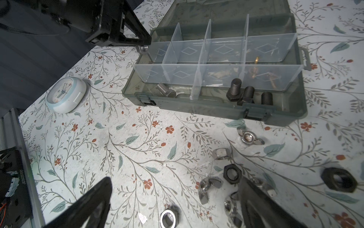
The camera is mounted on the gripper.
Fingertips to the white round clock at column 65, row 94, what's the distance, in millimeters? 385 millimeters from the fingertips.
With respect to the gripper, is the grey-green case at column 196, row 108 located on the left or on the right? Looks like right.
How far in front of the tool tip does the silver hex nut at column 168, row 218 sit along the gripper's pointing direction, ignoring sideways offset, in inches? 1.6 inches in the pointing direction.
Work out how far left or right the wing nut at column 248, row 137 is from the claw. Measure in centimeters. Best guess: 11.6 centimeters right.
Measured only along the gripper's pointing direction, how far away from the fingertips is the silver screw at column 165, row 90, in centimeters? The silver screw at column 165, row 90 is 19.8 centimeters ahead.
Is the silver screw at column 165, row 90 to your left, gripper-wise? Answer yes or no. yes
